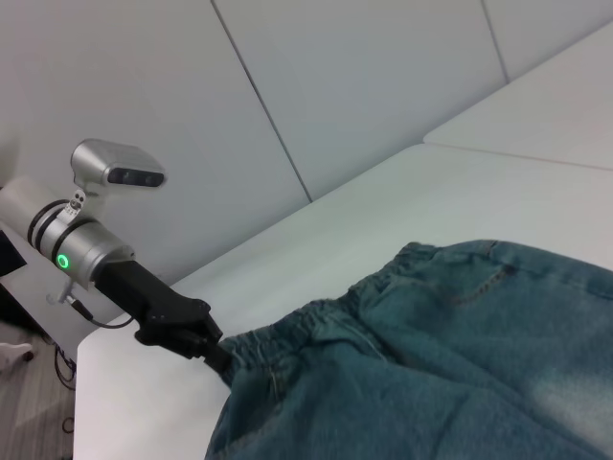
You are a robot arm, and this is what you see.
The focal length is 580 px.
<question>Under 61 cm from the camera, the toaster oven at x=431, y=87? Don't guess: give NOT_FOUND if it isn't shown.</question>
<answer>NOT_FOUND</answer>
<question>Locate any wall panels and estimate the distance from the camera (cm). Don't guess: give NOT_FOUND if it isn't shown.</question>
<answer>x=383, y=78, 88 cm</answer>
